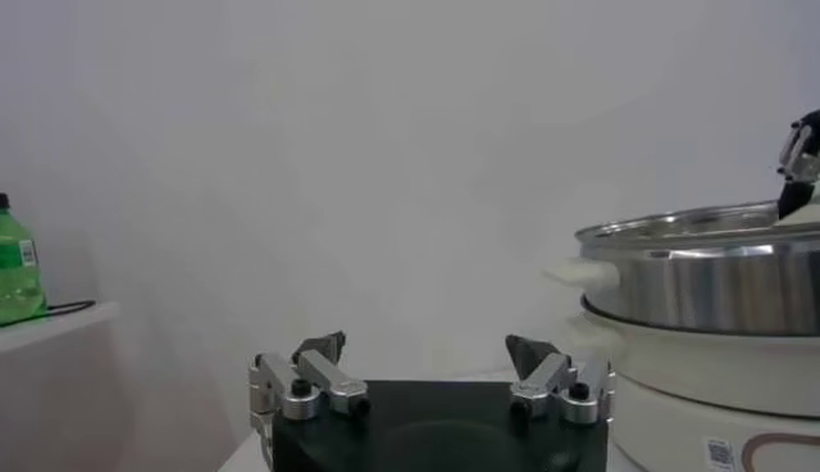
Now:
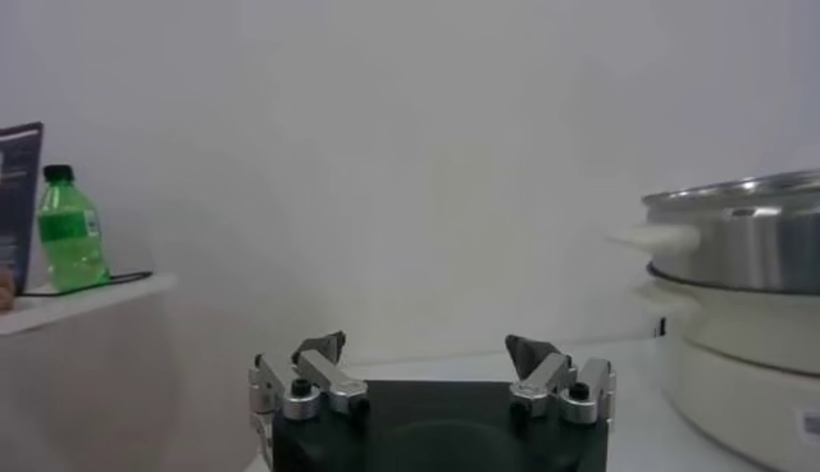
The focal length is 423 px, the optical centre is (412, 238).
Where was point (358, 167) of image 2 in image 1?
[311, 194]
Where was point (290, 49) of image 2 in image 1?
[244, 76]
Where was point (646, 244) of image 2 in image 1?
[572, 281]
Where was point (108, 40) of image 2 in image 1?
[54, 61]
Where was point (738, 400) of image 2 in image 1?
[657, 430]
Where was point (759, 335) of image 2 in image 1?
[672, 369]
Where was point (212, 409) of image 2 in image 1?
[160, 440]
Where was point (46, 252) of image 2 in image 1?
out of view
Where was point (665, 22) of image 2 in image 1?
[603, 62]
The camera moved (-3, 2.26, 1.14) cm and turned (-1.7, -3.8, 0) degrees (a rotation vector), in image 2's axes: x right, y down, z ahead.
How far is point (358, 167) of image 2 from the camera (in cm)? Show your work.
Same point in image 1: (311, 194)
Lens distortion: small
Corrected for the turn = (311, 194) rotated by (1.7, 3.8, 0) degrees = (340, 182)
Shift in x = 340 − 358 = -18 px
Pixels from centre = 340 − 412 = -72 px
Depth = (focal length × move right − pixels from centre × move ahead) / shift = (423 × (-3) − (-72) × 1.14) / (-18) = (-1269 − (-82.08)) / (-18) = -1186.92 / (-18) = 65.9 cm
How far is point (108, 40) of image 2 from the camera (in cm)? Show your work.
Same point in image 1: (54, 61)
Lens distortion: small
Corrected for the turn = (54, 61) rotated by (1.7, 3.8, 0) degrees = (96, 56)
Shift in y = 56 − 40 = 16 px
Pixels from centre = 56 − 238 = -182 px
Depth = (focal length × move down − pixels from centre × move ahead) / shift = (423 × 2.26 − (-182) × 1.14) / 16 = (955.98 − (-207.48)) / 16 = 1163.46 / 16 = 72.7 cm
